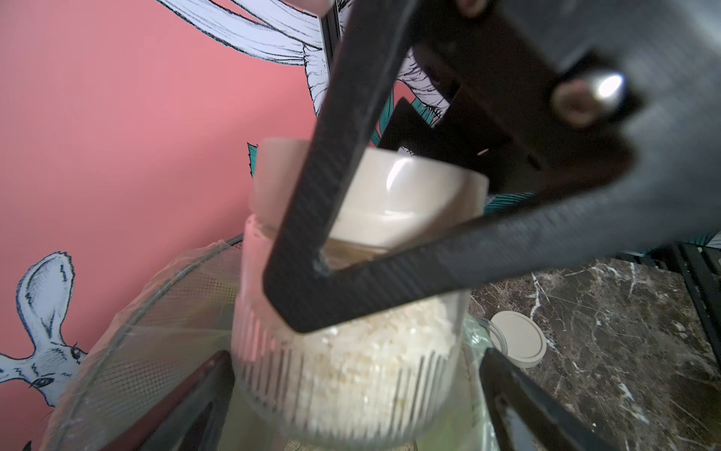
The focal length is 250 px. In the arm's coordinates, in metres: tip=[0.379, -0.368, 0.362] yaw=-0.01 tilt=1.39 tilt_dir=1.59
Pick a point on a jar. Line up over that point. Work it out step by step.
Jar: at (351, 384)
Where the gripper would land: (354, 361)
Error right in the image ≈ 0.003 m
Error up in the image ≈ -0.017 m
Image right, in the arm's axes = (cos(yaw), sin(yaw)) = (cos(-0.01), sin(-0.01)) = (1.000, -0.010)
Image up, in the arm's axes = (-sin(yaw), cos(yaw)) = (0.010, 1.000)
Move = error right × image right + error up × image up = 0.003 × (1.000, -0.010) + (-0.017) × (0.010, 1.000) = (0.003, -0.017) m
Target = tip + move = (0.379, -0.368) + (0.003, -0.017) = (0.382, -0.385) m
Distance to move = √(0.003² + (-0.017)²) = 0.017 m
Lined up to begin with (within 0.02 m)? 0.017 < 0.02, so yes
